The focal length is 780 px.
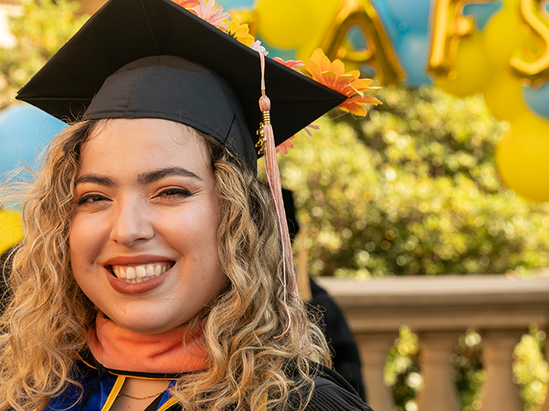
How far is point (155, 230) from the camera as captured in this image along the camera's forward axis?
1319 millimetres

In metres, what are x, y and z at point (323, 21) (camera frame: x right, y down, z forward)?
(0.18, -0.70, 2.97)

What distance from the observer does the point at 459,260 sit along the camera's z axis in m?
6.32

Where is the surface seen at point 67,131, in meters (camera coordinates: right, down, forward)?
(-0.38, -0.14, 1.44)

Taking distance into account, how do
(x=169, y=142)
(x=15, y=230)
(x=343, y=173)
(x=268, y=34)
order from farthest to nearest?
(x=343, y=173)
(x=268, y=34)
(x=15, y=230)
(x=169, y=142)

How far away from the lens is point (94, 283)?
137 centimetres

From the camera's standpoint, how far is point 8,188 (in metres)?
1.64

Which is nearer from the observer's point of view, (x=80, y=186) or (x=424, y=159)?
(x=80, y=186)

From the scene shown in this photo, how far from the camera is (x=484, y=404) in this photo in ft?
10.0

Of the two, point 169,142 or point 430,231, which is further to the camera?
point 430,231

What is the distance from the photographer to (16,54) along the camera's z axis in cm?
748

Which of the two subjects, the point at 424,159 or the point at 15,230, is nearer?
the point at 15,230

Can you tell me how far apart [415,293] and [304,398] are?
1.54 m

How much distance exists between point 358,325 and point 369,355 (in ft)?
0.48

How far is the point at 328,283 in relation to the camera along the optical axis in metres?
2.96

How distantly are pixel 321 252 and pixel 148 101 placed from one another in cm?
495

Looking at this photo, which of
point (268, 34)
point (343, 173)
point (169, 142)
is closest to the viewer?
point (169, 142)

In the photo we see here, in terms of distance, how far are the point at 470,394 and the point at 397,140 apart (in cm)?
216

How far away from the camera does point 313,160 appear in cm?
589

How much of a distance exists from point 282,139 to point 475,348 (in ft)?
16.5

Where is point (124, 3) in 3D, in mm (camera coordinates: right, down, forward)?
(-258, -348, 1347)

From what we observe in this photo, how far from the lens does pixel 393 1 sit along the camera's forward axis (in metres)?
2.97

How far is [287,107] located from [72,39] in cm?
41
